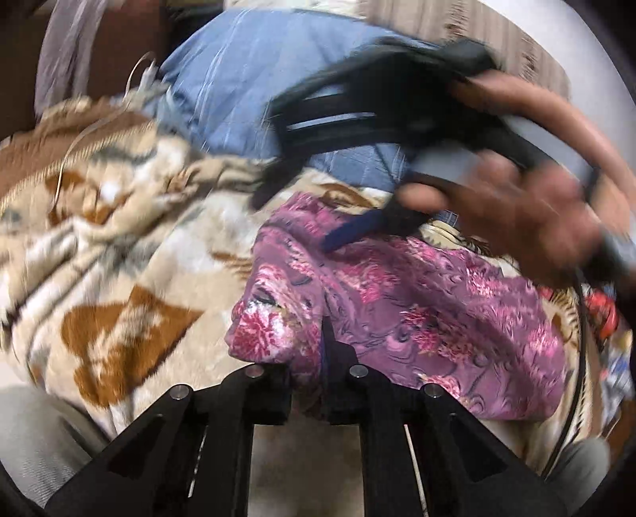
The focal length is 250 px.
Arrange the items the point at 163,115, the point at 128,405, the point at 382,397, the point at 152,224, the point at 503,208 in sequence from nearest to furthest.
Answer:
the point at 382,397 → the point at 503,208 → the point at 128,405 → the point at 152,224 → the point at 163,115

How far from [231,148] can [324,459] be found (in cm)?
52.6

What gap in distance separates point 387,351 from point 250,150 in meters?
0.46

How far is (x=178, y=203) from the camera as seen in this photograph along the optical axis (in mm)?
289

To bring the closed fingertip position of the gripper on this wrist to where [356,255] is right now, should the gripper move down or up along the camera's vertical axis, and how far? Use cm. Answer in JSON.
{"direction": "up", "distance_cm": 3.8}

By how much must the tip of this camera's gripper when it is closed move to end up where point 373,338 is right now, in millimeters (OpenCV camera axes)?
(46, 18, 25)

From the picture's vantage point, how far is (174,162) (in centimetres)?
33.2

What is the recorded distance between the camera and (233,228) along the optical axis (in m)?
0.27

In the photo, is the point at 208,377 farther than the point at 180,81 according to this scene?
No

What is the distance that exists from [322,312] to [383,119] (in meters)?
0.10

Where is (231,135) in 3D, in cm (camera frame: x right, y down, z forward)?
(-15.9, -26.4, 45.2)

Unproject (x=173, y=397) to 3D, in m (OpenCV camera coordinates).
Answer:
(-0.043, 0.044, 0.061)

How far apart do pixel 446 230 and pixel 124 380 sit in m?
0.54

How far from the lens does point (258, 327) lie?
106 millimetres

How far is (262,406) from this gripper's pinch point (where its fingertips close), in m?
0.07

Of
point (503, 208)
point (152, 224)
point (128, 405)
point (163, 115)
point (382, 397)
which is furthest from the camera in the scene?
point (163, 115)

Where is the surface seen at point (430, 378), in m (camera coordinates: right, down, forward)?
(0.100, 0.095, 0.163)

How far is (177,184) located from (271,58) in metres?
0.37

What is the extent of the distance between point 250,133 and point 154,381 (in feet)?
1.55

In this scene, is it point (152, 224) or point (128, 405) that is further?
point (152, 224)

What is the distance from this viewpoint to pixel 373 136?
0.10m

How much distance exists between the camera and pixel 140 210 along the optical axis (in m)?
0.24

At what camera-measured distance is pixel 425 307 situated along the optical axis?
0.639 feet

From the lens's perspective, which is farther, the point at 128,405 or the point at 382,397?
the point at 128,405

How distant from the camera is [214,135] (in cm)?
44.9

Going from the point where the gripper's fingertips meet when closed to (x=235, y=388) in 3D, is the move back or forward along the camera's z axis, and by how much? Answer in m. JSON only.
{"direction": "back", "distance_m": 0.062}

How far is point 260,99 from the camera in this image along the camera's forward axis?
43.1 cm
